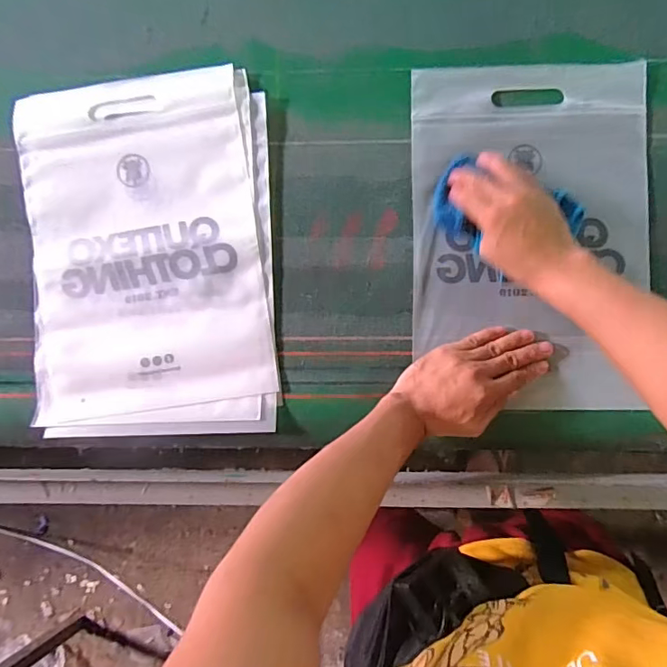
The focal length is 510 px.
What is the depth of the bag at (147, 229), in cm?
56.5
